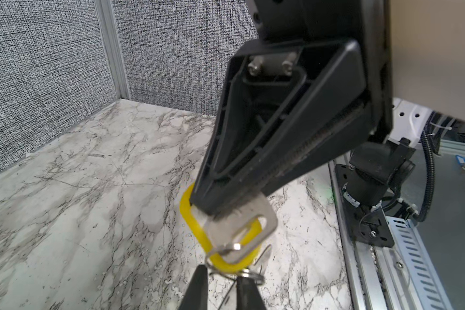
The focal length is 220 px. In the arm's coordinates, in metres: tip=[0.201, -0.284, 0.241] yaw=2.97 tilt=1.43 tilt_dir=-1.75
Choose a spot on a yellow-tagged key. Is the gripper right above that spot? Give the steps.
Yellow-tagged key: at (266, 218)
Going straight down, the gripper lands at: (218, 278)
Error right in the picture ~ 0.016 m
Error up in the picture ~ 0.003 m
Picture right, in the arm's axes = (cos(yaw), sin(yaw)) = (cos(2.97), sin(2.97)) = (-0.985, 0.171)
Picture up, in the arm's axes = (-sin(yaw), cos(yaw)) = (-0.171, -0.985)
Move = error right * picture right + error up * picture up = 0.016 * (-0.985, 0.171) + 0.003 * (-0.171, -0.985) = (-0.016, 0.000) m
Target = tip + move = (0.201, -0.284) + (-0.016, 0.000) = (0.185, -0.284) m
Distance to move = sqrt((-0.016)**2 + 0.000**2) = 0.016 m
Lined up (within 0.02 m)? 0.016 < 0.02, so yes
